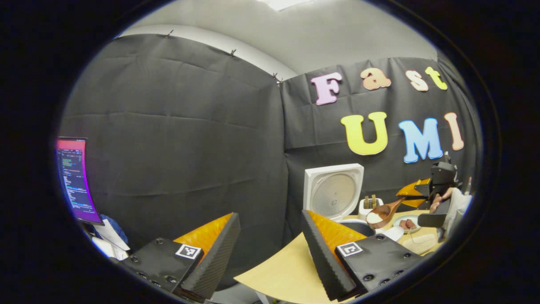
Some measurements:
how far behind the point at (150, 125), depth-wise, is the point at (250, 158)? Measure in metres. 0.503 meters
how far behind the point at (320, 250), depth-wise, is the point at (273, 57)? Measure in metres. 2.335 meters
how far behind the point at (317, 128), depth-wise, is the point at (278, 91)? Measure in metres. 0.290 meters
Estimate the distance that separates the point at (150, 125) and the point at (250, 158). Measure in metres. 0.676 meters
